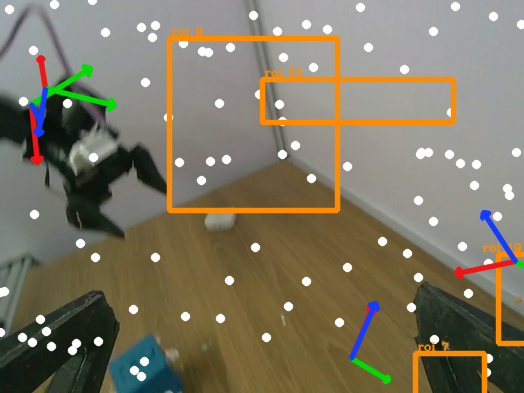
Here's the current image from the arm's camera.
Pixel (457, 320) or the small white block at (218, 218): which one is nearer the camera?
pixel (457, 320)

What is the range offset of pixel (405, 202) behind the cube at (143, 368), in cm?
about 18.7 centimetres

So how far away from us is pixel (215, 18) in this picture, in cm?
about 73.6 centimetres

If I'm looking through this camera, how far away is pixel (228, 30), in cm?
about 76.0 centimetres

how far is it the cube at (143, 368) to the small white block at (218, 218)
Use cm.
about 37.5 centimetres

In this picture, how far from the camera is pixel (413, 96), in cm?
about 44.6 centimetres

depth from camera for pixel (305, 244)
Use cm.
about 61.1 centimetres

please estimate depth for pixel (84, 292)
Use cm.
about 63.3 centimetres

